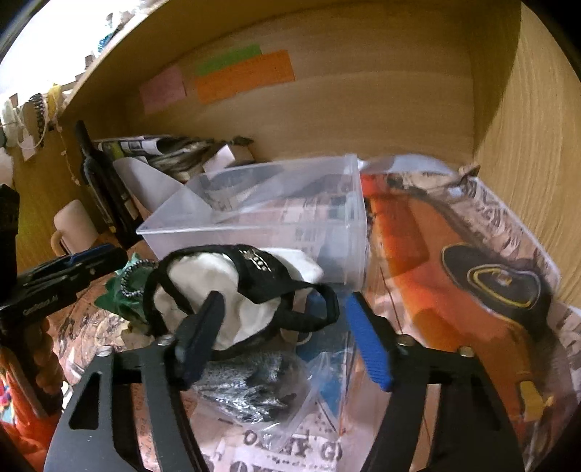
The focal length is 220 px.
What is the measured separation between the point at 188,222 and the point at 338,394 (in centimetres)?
30.7

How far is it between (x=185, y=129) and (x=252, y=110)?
0.587 ft

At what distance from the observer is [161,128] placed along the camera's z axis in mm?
444

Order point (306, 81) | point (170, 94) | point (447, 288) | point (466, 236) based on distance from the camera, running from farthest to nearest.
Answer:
point (170, 94) → point (306, 81) → point (466, 236) → point (447, 288)

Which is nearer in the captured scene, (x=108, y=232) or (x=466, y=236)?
(x=466, y=236)

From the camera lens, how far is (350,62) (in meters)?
0.266

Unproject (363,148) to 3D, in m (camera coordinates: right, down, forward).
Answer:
(0.139, -0.163, 0.358)

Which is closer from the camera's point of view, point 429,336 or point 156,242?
point 429,336

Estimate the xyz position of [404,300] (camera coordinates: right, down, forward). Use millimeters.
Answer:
(107, 53, 176)

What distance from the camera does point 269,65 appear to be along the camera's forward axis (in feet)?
1.001

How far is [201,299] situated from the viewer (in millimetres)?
146

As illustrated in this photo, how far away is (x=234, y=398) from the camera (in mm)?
108

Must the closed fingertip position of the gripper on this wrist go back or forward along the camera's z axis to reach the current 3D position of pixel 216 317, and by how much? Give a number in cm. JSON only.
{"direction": "back", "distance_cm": 3.1}

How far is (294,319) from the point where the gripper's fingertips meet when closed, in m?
0.012

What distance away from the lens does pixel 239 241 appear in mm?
202

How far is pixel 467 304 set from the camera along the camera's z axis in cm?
14.6

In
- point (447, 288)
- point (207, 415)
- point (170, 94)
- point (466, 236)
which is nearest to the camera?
point (207, 415)

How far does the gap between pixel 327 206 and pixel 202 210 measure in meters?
0.207

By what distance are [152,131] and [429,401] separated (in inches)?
27.05

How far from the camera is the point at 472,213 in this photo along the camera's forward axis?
0.801 feet

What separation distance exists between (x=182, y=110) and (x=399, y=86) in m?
0.440

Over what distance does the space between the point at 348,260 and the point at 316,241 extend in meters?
0.034

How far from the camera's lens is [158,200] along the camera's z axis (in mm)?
362

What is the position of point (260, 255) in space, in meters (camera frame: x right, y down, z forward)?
(-0.017, 0.011, 0.160)

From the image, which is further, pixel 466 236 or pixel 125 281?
pixel 466 236

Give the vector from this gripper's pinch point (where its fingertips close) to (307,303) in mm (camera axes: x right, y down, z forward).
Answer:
(19, 21, 69)

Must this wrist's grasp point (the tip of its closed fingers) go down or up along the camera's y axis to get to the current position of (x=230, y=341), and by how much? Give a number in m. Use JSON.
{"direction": "down", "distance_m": 0.032}
